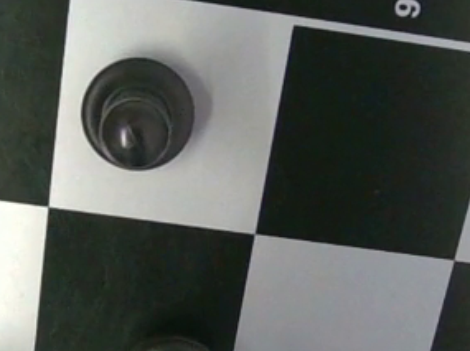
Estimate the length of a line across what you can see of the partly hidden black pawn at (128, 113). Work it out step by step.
Actual size ≈ 1.5 cm
Endpoints: (81, 113), (193, 113)
Apparent size = 193 − 81 = 112 px
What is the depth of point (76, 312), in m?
0.112
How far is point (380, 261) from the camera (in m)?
0.110
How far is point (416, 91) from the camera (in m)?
0.103
